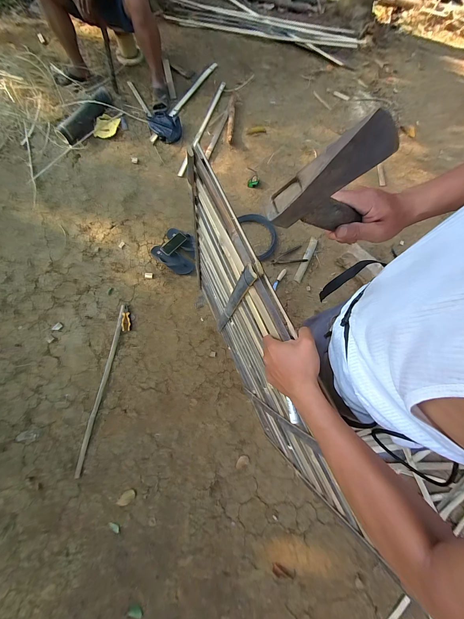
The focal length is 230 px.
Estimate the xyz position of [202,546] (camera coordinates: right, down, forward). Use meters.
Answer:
(-0.145, 1.141, 1.092)

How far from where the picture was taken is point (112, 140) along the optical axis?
64.26 inches

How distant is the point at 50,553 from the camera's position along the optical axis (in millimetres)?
1080

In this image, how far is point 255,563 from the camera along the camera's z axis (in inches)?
43.53

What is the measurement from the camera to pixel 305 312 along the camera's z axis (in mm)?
1352

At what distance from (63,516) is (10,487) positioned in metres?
0.316

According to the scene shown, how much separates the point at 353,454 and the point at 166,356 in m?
1.122

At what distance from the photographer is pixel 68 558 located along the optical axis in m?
1.066

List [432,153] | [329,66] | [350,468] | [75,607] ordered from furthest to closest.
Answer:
[329,66], [432,153], [75,607], [350,468]

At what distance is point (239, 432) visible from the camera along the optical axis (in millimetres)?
1196

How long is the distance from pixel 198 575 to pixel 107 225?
192.2cm

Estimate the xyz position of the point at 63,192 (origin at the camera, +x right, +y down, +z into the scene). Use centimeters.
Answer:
(-112.4, -77.6, 150.9)

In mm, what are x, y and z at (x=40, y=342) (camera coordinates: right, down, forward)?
(-1101, 188, 1302)

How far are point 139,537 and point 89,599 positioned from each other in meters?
0.322

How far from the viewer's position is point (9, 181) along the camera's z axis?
1521 millimetres

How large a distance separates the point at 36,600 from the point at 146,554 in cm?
52.5

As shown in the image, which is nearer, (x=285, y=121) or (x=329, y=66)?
(x=285, y=121)

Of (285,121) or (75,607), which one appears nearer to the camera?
(75,607)

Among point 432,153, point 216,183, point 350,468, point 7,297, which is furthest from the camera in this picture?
point 432,153

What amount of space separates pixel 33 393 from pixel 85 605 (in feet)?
3.293

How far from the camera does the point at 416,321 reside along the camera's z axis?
20.1 cm

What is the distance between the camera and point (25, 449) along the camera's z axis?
3.925 feet

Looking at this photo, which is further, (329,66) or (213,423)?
(329,66)
